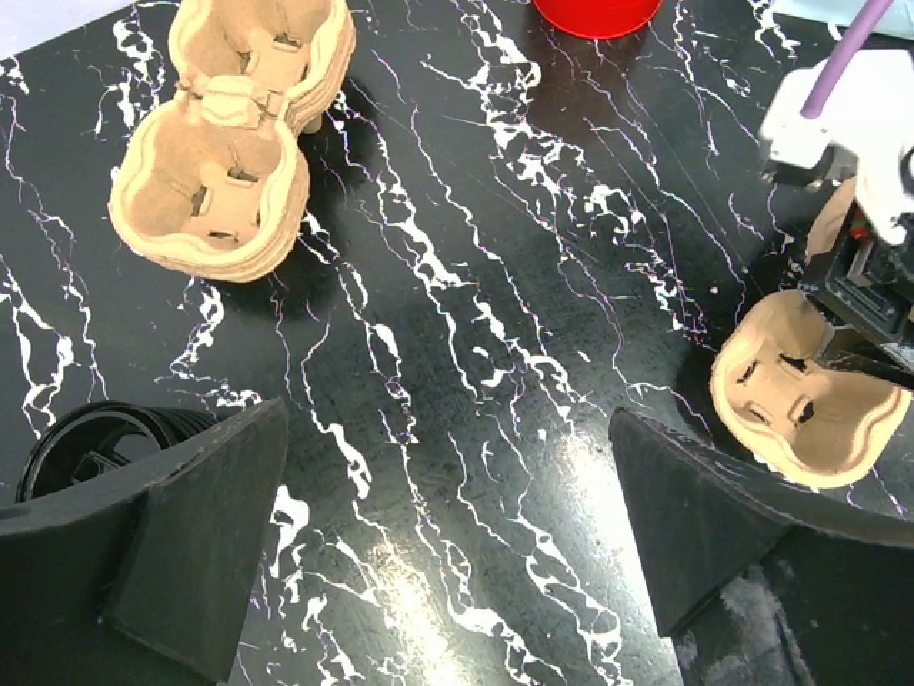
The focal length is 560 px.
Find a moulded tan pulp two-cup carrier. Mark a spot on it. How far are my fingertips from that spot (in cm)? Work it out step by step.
Where the fingertips would meet: at (451, 420), depth ≈ 14.9 cm
Moulded tan pulp two-cup carrier: at (820, 425), depth ≈ 34.7 cm
Forward = object depth - fingertip depth = 34.7 - 14.9 = 19.8 cm
Right of the fingertips ≈ 22.9 cm
Down from the fingertips ≈ 2.9 cm
Distance = √(forward² + right² + down²) = √(19.8² + 22.9² + 2.9²) = 30.4 cm
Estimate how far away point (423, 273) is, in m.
0.39
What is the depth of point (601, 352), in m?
0.38
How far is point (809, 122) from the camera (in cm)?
22.7
